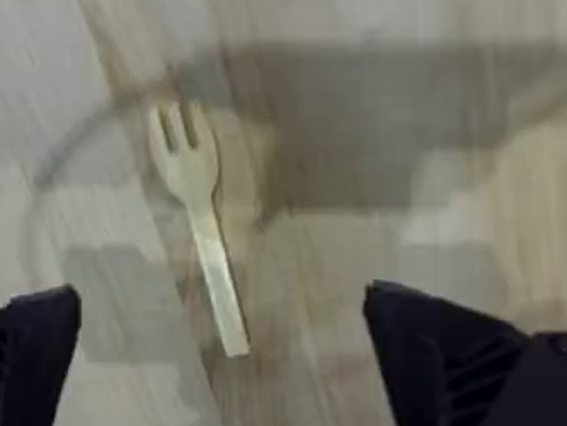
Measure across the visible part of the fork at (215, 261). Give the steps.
Actual span ≈ 11.3 cm
Opposite edges: (170, 102), (242, 354)
Span in pixels = √((242 − 170)² + (354 − 102)²) = 262 px
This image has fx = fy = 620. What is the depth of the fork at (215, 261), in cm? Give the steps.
Depth = focal length × actual span / span in pixels = 620 × 11.3 / 262 = 26.7 cm
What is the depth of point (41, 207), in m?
0.265
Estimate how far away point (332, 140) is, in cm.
25.1
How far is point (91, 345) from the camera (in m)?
0.288
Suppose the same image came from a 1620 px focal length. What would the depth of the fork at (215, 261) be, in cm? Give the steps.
Depth = focal length × actual span / span in pixels = 1620 × 11.3 / 262 = 69.9 cm
